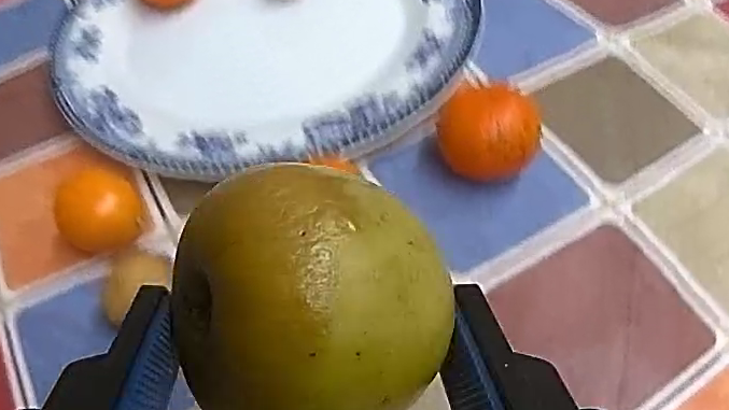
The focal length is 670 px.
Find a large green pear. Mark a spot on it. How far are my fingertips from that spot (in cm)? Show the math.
Where the fingertips would meet: pixel (313, 305), depth ≈ 12.9 cm
Large green pear: pixel (316, 308), depth ≈ 8.7 cm
Forward = object depth - fingertip depth = 8.7 - 12.9 = -4.2 cm
Right of the fingertips ≈ 0.0 cm
Down from the fingertips ≈ -1.2 cm
Total distance = √(forward² + right² + down²) = √((-4.2)² + 0.0² + (-1.2)²) = 4.4 cm
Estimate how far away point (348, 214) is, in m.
0.10
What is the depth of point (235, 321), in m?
0.09
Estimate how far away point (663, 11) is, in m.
0.32
